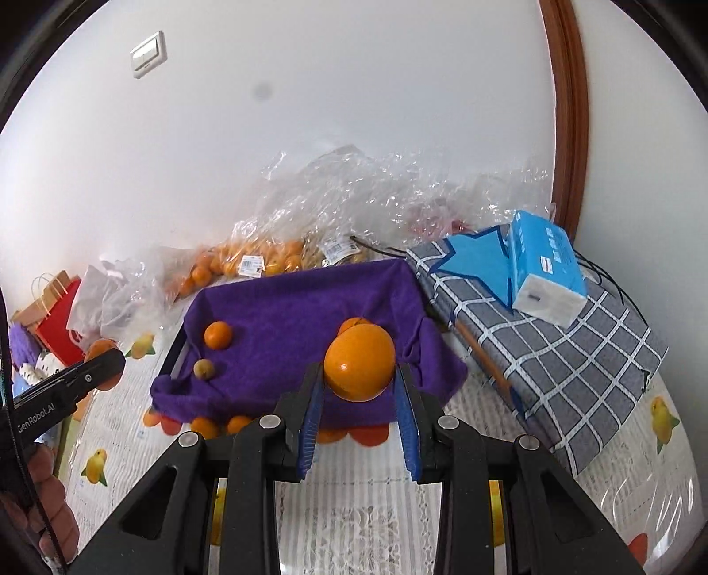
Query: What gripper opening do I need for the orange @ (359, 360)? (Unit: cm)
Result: 3.2 centimeters.
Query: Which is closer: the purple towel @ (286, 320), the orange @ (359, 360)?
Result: The orange.
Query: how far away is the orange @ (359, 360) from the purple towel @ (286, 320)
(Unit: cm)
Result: 26.2 centimeters.
